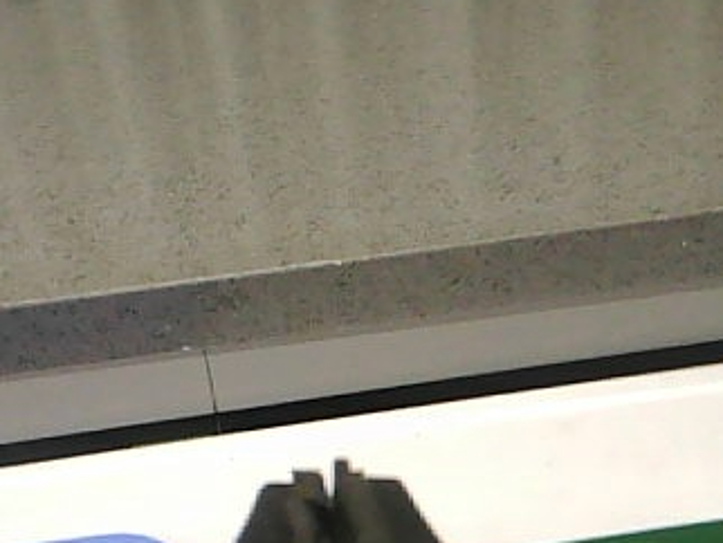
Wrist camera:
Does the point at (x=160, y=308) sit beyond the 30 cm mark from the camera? yes
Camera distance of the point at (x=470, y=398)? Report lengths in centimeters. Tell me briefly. Roughly 59.8 cm.
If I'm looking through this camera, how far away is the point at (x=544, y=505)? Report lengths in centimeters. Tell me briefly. Maybe 50.9 cm.
